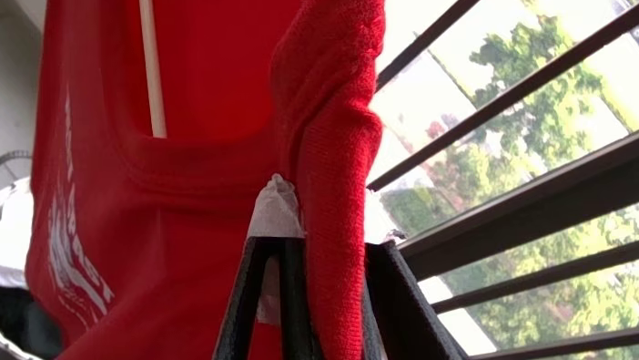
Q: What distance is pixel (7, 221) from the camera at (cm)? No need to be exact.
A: 93 cm
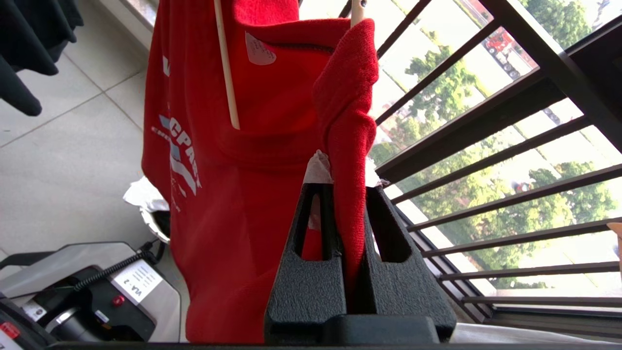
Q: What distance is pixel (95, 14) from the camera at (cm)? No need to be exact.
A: 140 cm
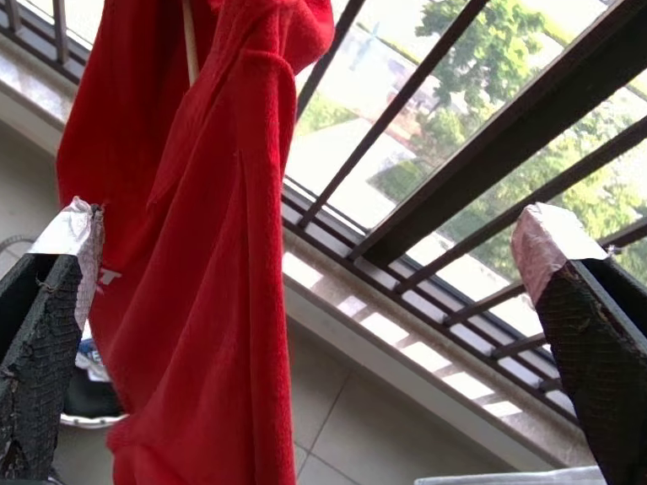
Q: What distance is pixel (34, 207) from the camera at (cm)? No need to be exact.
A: 131 cm
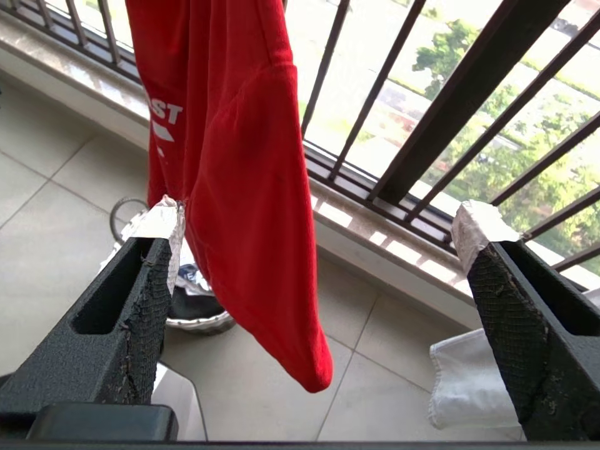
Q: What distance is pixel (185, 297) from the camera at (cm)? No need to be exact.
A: 99 cm
